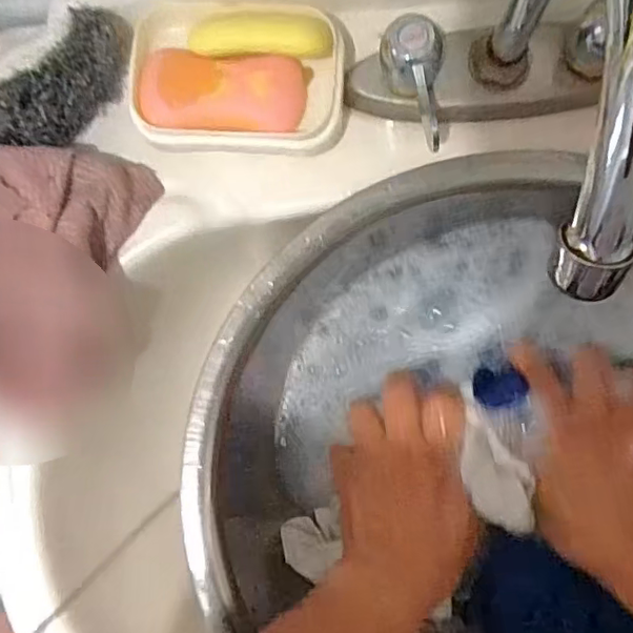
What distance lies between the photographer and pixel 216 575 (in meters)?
0.365

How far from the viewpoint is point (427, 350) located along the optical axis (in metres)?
0.416

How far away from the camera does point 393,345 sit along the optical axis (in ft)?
1.395

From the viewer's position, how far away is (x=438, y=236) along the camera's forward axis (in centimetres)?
41.7

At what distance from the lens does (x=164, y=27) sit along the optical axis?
339 millimetres

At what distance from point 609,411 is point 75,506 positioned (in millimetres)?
353

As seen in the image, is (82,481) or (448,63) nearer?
(448,63)

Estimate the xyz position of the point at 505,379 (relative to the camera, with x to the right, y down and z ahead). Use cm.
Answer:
(12.3, 4.1, 39.8)

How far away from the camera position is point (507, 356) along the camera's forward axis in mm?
404

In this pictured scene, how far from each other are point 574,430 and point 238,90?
28.7cm

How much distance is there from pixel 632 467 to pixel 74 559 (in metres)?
0.359

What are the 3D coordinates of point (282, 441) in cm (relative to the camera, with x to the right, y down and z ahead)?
(-2.5, 9.1, 44.7)

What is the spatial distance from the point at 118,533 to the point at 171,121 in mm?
283

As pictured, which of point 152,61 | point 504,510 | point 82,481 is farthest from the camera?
point 82,481

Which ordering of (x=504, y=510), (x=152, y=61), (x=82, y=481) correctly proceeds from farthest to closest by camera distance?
(x=82, y=481)
(x=504, y=510)
(x=152, y=61)

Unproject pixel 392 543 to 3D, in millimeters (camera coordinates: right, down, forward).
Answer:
(46, 137, 369)

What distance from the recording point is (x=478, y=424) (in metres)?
0.383

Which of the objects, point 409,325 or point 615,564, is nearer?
point 615,564

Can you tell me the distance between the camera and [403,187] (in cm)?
36.3

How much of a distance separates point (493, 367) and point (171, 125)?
0.817ft

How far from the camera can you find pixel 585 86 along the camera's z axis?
0.328m

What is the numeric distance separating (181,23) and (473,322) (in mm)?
253
